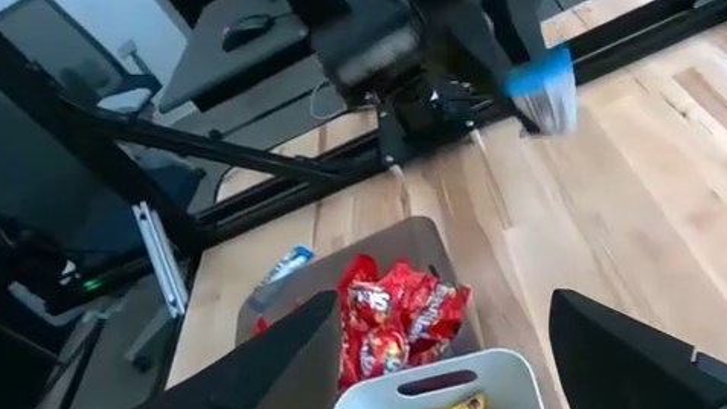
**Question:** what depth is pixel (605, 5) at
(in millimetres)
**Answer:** I'd estimate 648 mm.

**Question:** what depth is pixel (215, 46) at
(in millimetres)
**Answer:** I'd estimate 1180 mm.

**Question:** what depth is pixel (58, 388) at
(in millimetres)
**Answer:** I'd estimate 2209 mm.

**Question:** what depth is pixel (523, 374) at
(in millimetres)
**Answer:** I'd estimate 291 mm.

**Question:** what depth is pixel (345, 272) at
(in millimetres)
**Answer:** I'd estimate 447 mm.

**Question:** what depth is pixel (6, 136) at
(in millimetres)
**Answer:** I'd estimate 1500 mm.

